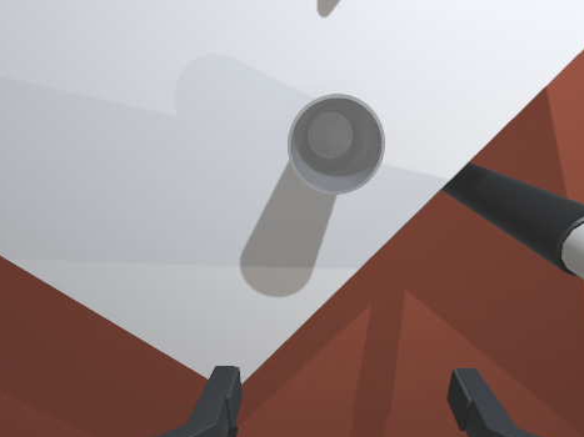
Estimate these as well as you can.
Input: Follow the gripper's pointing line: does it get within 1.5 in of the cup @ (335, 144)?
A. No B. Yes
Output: A
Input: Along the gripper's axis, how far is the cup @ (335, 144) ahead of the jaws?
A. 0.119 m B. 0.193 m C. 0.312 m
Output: C
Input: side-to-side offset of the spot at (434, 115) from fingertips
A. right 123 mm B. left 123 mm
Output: A
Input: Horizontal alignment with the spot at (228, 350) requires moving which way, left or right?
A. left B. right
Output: A
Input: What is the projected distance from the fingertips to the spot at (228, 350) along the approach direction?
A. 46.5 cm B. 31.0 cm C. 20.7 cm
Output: B
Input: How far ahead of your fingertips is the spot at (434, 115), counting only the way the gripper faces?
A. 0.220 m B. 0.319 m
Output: B
